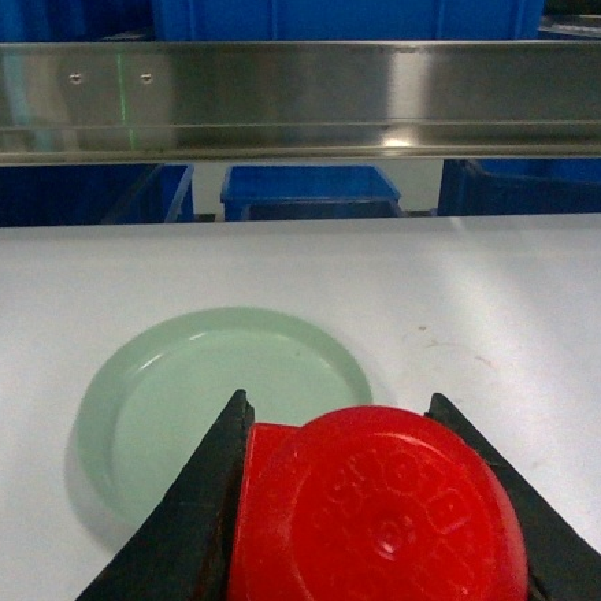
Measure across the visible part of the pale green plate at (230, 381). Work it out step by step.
True size ~ 18.7 cm
Edge pixels: (66, 475), (321, 330)
Size in pixels = sqrt((321 - 66)**2 + (475 - 330)**2) = 293 px
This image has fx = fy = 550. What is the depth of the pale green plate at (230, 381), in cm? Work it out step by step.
Distance = focal length * true size / size in pixels = 550 * 18.7 / 293 = 35.1 cm
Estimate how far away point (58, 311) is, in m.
0.442
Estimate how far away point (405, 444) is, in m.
0.067
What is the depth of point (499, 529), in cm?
6.2
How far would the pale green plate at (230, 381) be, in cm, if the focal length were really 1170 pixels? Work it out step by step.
Distance = focal length * true size / size in pixels = 1170 * 18.7 / 293 = 74.7 cm
